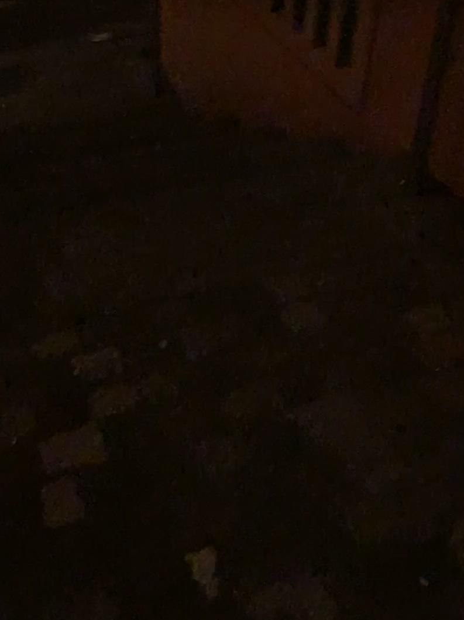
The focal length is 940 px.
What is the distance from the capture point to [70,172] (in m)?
2.65

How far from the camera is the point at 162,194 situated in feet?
7.66

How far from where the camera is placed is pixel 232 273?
2055 millimetres

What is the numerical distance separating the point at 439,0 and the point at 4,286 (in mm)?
1169

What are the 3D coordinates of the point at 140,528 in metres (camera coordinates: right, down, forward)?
(-0.15, 0.34, 1.53)

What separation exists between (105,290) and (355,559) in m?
0.81

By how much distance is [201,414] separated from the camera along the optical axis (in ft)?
5.68

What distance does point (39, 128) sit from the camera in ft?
11.9

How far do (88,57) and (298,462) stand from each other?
3.25 m

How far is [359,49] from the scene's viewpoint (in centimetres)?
247

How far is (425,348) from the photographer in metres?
1.86

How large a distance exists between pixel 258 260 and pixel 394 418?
535 mm

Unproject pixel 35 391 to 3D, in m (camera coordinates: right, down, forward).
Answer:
(-0.37, 0.15, 1.77)

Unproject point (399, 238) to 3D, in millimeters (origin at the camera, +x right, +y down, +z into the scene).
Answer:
(386, -166, 2165)

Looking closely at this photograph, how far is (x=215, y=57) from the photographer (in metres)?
3.39

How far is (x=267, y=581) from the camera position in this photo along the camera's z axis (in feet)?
4.76
